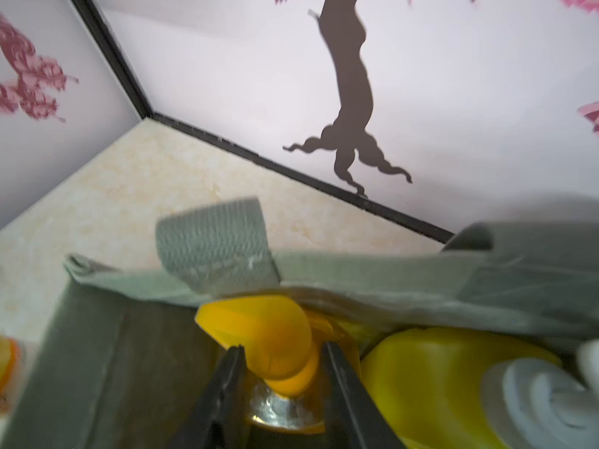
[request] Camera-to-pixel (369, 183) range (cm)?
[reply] Roughly 48.6 cm
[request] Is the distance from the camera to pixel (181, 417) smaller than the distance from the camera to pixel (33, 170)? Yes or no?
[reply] Yes
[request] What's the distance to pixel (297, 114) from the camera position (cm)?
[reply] Roughly 46.0 cm
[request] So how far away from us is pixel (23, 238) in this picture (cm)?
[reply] Roughly 46.7 cm
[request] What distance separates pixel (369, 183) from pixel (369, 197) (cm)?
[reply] Roughly 3.2 cm
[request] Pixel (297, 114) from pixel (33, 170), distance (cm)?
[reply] Roughly 60.9 cm
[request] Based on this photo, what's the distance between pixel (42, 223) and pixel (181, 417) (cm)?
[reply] Roughly 56.5 cm
